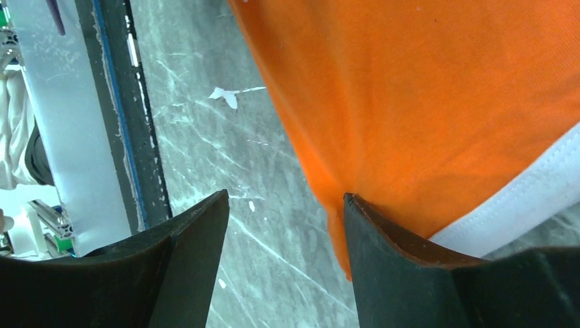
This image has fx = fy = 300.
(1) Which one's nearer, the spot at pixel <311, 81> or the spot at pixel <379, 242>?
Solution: The spot at pixel <379, 242>
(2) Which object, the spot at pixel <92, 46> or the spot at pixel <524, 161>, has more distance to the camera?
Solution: The spot at pixel <92, 46>
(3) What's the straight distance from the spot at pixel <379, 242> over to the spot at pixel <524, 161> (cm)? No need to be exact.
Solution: 6 cm
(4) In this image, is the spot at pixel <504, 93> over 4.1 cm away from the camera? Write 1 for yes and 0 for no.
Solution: 1
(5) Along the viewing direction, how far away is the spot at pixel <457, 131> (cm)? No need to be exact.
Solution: 11 cm
